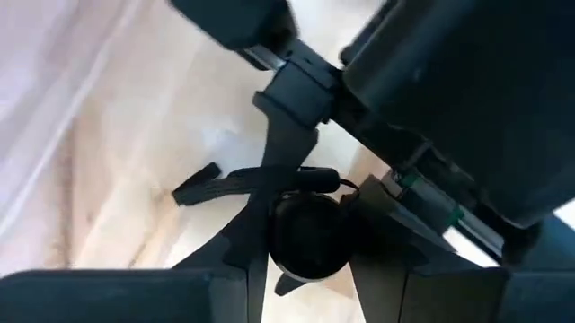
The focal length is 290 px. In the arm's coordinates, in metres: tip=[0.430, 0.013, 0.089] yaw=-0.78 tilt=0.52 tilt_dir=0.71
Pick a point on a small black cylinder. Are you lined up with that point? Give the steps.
Small black cylinder: pixel (305, 235)
Where the gripper would land: (316, 211)
Error right in the picture ≈ -0.006 m
Error up in the picture ≈ -0.007 m
Picture right, in the arm's axes = (cos(yaw), sin(yaw)) = (cos(-0.78), sin(-0.78)) = (0.711, -0.703)
Picture up, in the arm's axes = (-sin(yaw), cos(yaw)) = (0.703, 0.711)
Move = error right · picture right + error up · picture up = -0.006 · (0.711, -0.703) + (-0.007) · (0.703, 0.711) = (-0.009, -0.001) m
Goal = tip + move = (0.430, 0.013) + (-0.009, -0.001) = (0.421, 0.012) m
Length of the move = √((-0.009)² + (-0.001)²) = 0.009 m
Lined up (within 0.02 m)? 0.009 < 0.02, so yes
